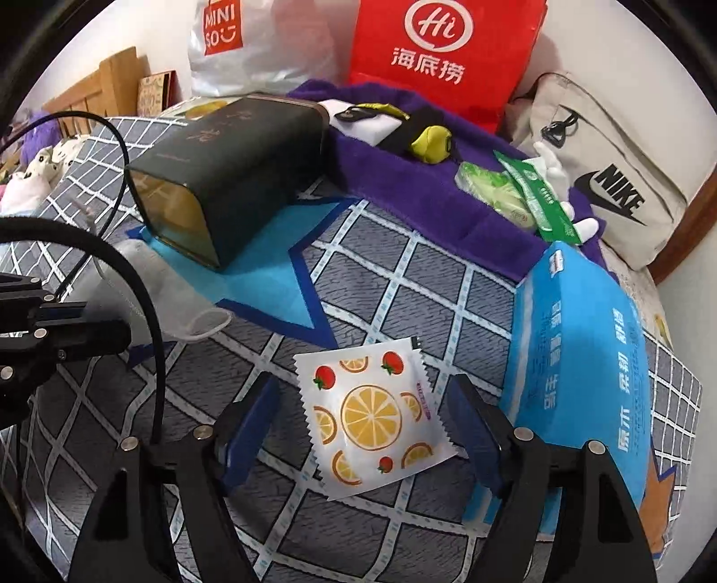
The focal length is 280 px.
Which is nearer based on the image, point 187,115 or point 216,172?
point 216,172

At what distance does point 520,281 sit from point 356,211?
12.6cm

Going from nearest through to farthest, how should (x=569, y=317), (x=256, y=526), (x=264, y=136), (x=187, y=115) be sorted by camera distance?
(x=256, y=526) < (x=569, y=317) < (x=264, y=136) < (x=187, y=115)

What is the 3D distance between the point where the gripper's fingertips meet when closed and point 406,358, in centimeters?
2.3

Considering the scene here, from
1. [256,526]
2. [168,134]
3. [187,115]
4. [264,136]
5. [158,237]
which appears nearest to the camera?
[256,526]

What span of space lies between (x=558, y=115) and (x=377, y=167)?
0.948ft

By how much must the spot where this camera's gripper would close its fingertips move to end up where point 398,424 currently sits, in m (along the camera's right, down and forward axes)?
(0.014, 0.017, -0.013)

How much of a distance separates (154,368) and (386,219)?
169mm

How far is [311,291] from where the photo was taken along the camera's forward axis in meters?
0.14

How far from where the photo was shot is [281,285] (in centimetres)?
14.5

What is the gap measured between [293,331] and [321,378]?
0.092 ft

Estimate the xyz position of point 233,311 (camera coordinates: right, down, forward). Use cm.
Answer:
(-6.8, 0.3, 13.2)

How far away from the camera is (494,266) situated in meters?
0.17

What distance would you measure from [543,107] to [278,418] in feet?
1.41

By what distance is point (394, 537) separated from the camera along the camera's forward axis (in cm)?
8.5

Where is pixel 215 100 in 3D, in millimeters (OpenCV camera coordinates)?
(-227, -312, 287)

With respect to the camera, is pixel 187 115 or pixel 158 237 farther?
pixel 187 115

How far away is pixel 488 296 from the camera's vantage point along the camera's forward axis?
168 millimetres

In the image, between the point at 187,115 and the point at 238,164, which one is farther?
the point at 187,115

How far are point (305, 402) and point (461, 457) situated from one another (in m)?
0.08

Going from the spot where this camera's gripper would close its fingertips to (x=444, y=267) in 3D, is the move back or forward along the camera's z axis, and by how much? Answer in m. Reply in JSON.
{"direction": "forward", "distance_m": 0.044}

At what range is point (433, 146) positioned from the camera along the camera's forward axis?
0.753ft

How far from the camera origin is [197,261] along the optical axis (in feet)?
0.47

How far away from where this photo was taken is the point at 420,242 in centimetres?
17.9

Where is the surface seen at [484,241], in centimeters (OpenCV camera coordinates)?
(7.9, -4.2, 16.7)

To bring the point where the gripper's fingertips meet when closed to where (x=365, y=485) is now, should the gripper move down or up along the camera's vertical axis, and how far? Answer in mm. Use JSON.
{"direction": "down", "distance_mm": 39}

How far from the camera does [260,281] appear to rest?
5.67 inches
